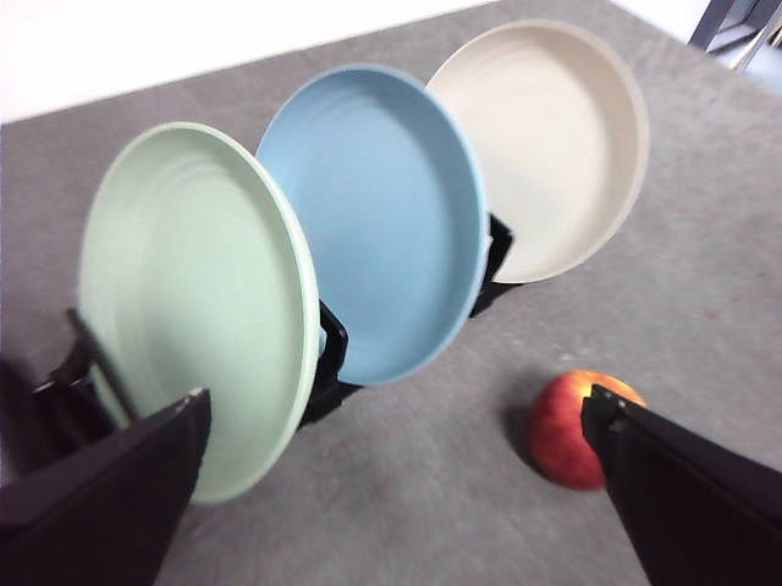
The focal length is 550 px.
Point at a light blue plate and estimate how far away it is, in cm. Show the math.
Pixel: (373, 165)
Edge pixels: (333, 71), (438, 351)
Apparent span = sqrt((438 - 333)^2 + (351 - 71)^2) = 299 px
True span ≈ 18.6 cm
Depth = focal length * true span / apparent span = 550 * 18.6 / 299 = 34.2 cm
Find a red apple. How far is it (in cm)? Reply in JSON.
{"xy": [560, 448], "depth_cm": 33.7}
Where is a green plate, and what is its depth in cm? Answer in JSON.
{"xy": [199, 287], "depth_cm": 31.0}
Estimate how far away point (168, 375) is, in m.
0.326
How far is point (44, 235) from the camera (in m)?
0.460
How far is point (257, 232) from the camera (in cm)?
28.0
